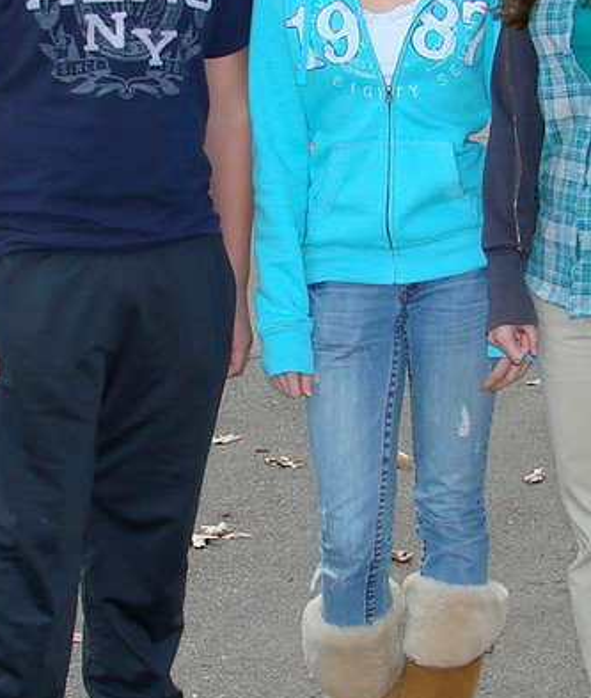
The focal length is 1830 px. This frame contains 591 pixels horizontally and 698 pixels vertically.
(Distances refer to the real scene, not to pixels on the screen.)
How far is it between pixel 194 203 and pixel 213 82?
27cm

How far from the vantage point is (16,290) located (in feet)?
11.5

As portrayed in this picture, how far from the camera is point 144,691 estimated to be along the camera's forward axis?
3.85m

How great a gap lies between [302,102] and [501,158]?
423 millimetres

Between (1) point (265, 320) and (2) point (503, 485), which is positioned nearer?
(1) point (265, 320)

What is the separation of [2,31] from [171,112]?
0.36 meters

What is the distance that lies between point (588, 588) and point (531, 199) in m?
0.78

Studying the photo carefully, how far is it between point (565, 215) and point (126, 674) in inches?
51.8

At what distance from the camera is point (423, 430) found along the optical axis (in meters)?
3.69

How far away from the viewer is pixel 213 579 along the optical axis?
214 inches

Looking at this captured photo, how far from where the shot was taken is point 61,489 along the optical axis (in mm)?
3576

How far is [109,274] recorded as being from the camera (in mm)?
3519

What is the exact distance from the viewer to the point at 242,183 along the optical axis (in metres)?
3.77

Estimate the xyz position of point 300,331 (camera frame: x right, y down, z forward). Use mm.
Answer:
(11, -35, 3619)

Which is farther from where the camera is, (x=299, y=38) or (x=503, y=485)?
(x=503, y=485)

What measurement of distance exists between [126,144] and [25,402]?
1.74 feet

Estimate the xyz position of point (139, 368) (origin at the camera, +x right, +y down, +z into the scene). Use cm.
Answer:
(-31, 4, 364)

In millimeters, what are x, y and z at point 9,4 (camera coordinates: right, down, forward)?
(-537, -648, 3452)

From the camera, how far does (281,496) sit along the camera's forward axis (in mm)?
6287

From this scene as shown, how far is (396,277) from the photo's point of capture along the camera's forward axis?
361 centimetres
